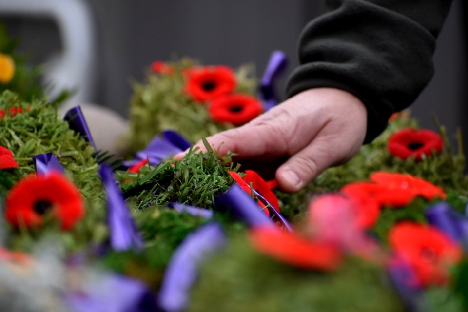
Question: How far is the purple ribbon streamer seen at (x=118, y=215) from where the picture was taken in m?
Answer: 0.643

